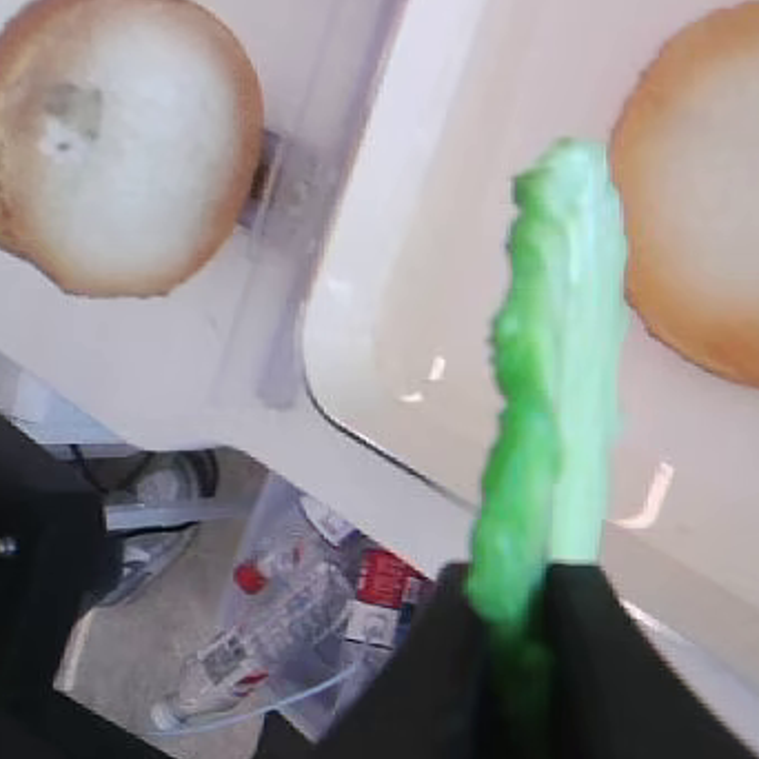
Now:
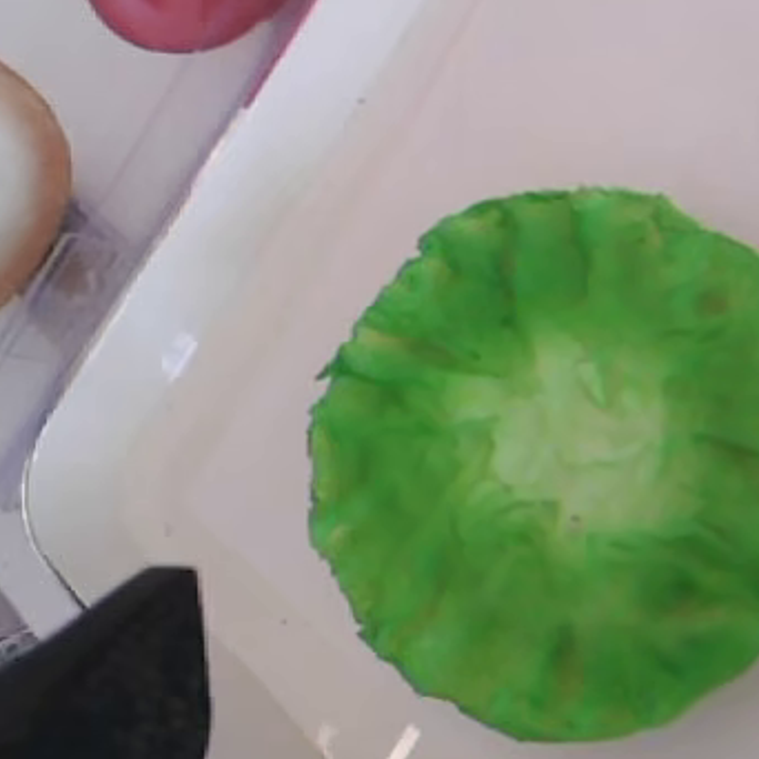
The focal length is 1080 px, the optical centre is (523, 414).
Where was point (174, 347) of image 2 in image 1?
[395, 222]
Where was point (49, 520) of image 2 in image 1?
[327, 394]
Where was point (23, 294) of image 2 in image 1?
[243, 221]
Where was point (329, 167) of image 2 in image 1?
[492, 21]
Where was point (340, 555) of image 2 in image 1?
hidden
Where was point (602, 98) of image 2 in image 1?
out of view
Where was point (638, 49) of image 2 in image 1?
out of view
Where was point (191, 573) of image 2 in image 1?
on the gripper
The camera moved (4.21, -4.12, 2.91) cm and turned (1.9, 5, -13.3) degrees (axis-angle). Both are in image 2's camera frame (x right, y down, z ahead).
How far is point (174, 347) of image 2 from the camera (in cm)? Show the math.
Match in image 1: (395, 222)
Lens distortion: small
Corrected for the turn = (395, 222) rotated by (-1.9, -5, 13.3) degrees = (344, 221)
Disparity in x = 344 - 174 = 170 px
Pixels from centre = 344 - 523 = -179 px
Depth = (focal length * move right - pixels from centre * move ahead) / disparity = (1080 * 4.21 - (-179) * 2.91) / 170 = (4546.8 - (-520.89)) / 170 = 5067.69 / 170 = 29.8 cm
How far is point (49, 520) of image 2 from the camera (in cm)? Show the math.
Match in image 1: (327, 394)
Lens distortion: small
Corrected for the turn = (327, 394) rotated by (-1.9, -5, 13.3) degrees = (235, 373)
Disparity in x = 235 - 49 = 186 px
Pixels from centre = 235 - 523 = -288 px
Depth = (focal length * move right - pixels from centre * move ahead) / disparity = (1080 * 4.21 - (-288) * 2.91) / 186 = (4546.8 - (-838.08)) / 186 = 5384.88 / 186 = 29.0 cm
